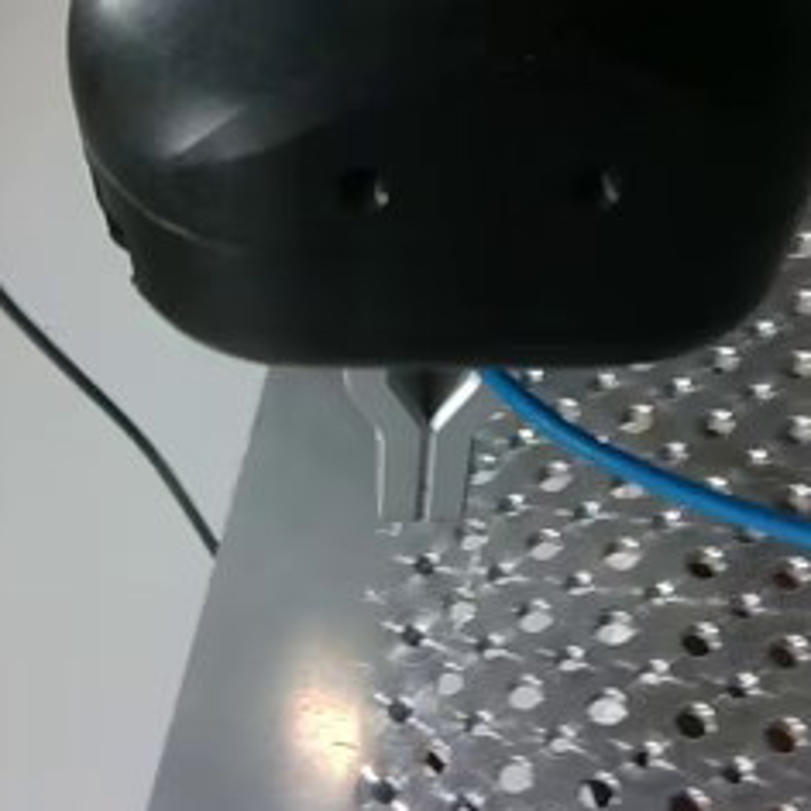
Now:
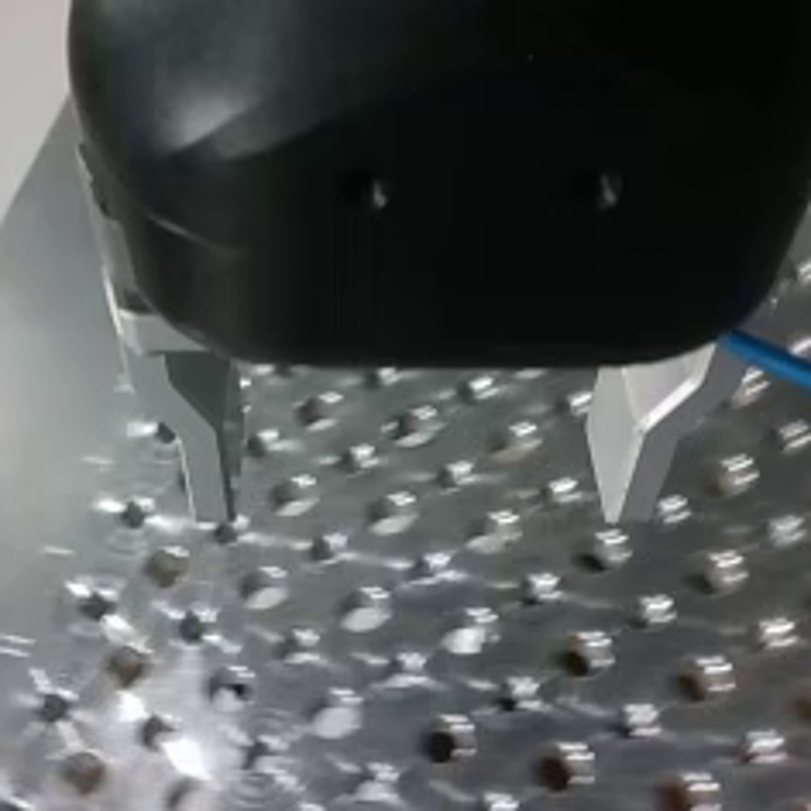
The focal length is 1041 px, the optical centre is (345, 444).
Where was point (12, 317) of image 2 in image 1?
[270, 540]
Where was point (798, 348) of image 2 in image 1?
out of view
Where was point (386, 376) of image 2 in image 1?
[584, 583]
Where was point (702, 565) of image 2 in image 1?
out of view
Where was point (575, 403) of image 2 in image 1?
[745, 603]
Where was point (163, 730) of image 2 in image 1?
out of view
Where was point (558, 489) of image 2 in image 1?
[738, 681]
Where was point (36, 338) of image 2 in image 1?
[292, 558]
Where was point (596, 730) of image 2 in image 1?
out of view
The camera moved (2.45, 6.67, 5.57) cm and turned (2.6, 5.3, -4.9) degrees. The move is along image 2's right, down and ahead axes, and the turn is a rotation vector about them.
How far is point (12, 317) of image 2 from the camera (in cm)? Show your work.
Same point in image 1: (270, 540)
Lens distortion: small
With the camera's turn undone = (270, 540) rotated by (-2.6, -5.3, 4.9) degrees = (162, 578)
Parallax in y = 578 - 317 = 261 px
Pixels from centre = 578 - 444 = 134 px
Depth = (focal length · move down - pixels from centre · move ahead) / parallax = (1041 · 6.67 - 134 · 5.57) / 261 = (6943.47 - 746.38) / 261 = 6197.09 / 261 = 23.7 cm
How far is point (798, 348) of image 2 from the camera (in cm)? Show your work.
Same point in image 1: out of view, so can't triangulate
Estimated depth ≈ 21.0 cm
